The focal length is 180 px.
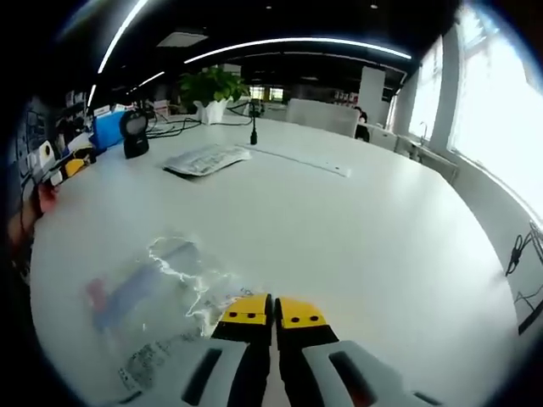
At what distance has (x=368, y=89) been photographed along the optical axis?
140.82 inches

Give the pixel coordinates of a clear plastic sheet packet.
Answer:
(153, 292)

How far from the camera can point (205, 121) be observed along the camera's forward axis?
78.2cm

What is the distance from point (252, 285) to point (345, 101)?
564.9 centimetres

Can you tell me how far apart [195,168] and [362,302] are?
0.304 meters

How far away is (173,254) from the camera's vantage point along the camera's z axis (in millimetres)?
144

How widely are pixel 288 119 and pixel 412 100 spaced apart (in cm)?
375.8

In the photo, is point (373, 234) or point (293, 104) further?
point (293, 104)

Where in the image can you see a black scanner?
(133, 133)

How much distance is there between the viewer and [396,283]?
0.142m

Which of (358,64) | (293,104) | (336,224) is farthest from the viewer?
(358,64)

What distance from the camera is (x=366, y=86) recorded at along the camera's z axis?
3542 millimetres

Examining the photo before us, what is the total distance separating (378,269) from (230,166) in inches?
11.61

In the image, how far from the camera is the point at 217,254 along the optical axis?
15.5 centimetres

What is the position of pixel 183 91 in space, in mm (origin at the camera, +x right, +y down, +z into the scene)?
(-473, -563, 630)

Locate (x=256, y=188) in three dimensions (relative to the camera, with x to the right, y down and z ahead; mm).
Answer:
(-38, -31, 265)

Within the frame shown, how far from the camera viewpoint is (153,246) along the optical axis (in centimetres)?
14.6

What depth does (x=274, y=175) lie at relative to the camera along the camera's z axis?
0.307 meters

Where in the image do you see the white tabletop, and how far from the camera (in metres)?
(356, 229), 0.209 metres

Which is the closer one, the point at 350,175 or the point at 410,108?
the point at 350,175
